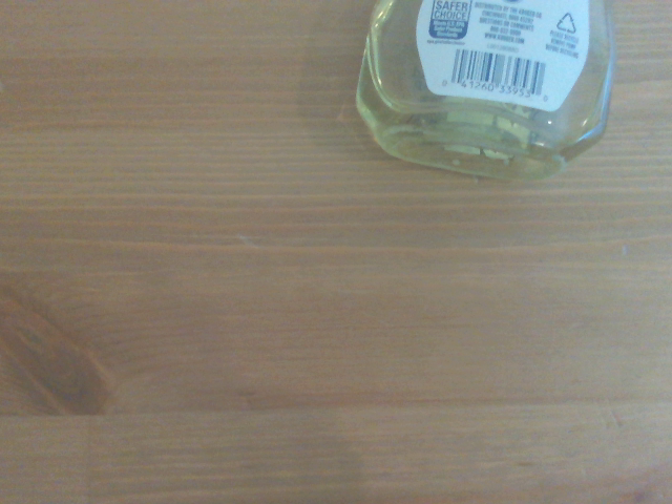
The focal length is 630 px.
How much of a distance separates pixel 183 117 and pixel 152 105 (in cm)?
1.1

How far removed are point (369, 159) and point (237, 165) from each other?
1.73 inches

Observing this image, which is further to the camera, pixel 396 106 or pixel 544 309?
pixel 544 309

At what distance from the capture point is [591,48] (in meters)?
0.182

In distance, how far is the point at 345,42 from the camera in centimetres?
21.7

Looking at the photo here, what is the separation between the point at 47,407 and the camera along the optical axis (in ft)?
0.673

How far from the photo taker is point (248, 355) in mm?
207

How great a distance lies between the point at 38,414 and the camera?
20.5cm

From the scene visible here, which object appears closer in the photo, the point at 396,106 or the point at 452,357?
the point at 396,106

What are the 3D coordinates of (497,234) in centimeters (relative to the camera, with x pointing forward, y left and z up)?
(21.1, -5.4, 0.8)

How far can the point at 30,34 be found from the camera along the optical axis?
8.51 inches

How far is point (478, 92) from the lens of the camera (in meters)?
0.178

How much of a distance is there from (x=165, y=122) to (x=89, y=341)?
0.076 m

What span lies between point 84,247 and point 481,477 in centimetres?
14.9

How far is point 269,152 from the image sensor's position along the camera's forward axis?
21.3 centimetres

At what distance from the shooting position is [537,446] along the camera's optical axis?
205mm

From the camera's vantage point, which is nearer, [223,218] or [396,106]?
[396,106]

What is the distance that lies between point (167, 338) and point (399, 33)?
12.0 centimetres

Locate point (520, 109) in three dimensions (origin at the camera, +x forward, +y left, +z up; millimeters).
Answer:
(178, -52, 42)

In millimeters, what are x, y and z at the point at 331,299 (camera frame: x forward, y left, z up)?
(209, 1, -13)
